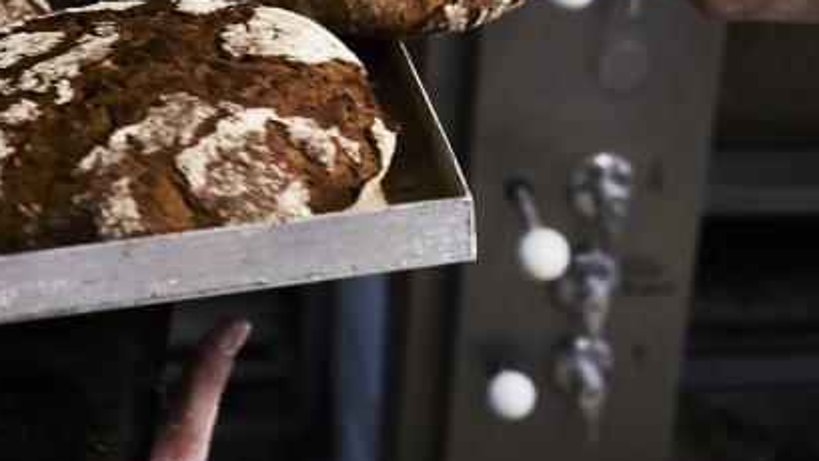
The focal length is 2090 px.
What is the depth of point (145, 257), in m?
1.057
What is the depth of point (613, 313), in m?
1.946
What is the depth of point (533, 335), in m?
1.922
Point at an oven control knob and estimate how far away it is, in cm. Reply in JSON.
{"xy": [537, 241], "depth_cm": 179.3}
